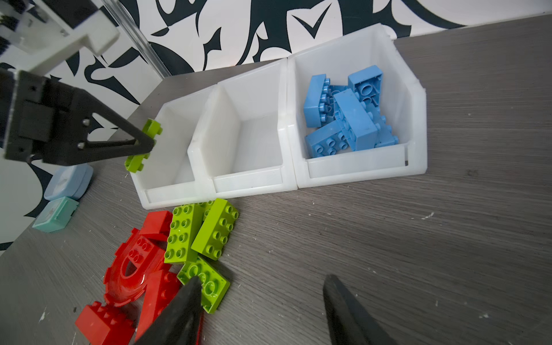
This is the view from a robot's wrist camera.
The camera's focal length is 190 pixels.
Looking at the front of a transparency of this image, is the blue brick at pixel (317,101) on the left or right of the lime green lego at pixel (211,239)? Format: JSON
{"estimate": "right"}
If the camera pans right, will the lime brick at pixel (187,214) drift toward the middle of the frame? Format: JSON
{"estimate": "no"}
If I add a logo on one half, which half makes it overlap the lime brick at pixel (187,214), right or left? Format: JSON
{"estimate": "left"}
Were the blue brick at pixel (317,101) swapped with the lime green lego at pixel (211,239), would the blue brick at pixel (317,101) move toward the left side of the frame? Format: JSON
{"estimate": "yes"}
